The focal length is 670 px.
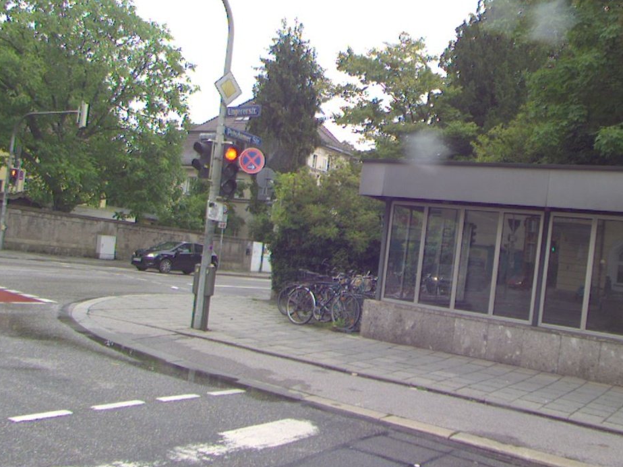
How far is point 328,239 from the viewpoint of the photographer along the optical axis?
1750 centimetres

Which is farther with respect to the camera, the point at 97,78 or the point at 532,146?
the point at 97,78

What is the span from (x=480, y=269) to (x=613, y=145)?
4.69 m

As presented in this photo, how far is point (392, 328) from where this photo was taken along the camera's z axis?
1155 cm

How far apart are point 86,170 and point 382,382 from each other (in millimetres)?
25559

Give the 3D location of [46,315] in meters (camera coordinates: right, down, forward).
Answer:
(-4.37, 1.33, 11.49)

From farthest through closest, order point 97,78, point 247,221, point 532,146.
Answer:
point 247,221
point 97,78
point 532,146

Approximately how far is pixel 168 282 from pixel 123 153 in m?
10.9

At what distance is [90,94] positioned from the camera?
31.3 meters

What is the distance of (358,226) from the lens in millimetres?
16914

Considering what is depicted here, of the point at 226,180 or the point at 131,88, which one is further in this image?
the point at 131,88

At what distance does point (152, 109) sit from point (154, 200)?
449cm

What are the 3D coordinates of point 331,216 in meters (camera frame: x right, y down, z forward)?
(0.55, -0.42, 17.59)

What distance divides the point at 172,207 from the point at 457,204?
25240 mm

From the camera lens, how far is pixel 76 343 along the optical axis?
924 cm

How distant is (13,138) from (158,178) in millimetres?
6764

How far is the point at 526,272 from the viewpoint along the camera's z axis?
46.5ft

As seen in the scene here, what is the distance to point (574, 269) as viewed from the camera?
13.5 meters

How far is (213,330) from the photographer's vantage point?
1126 centimetres

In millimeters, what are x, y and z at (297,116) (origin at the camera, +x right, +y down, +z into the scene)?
(-859, -8001, 48597)

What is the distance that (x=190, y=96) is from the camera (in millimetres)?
35045

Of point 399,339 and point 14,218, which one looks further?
point 14,218

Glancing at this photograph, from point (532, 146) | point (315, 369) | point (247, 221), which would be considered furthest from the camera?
point (247, 221)
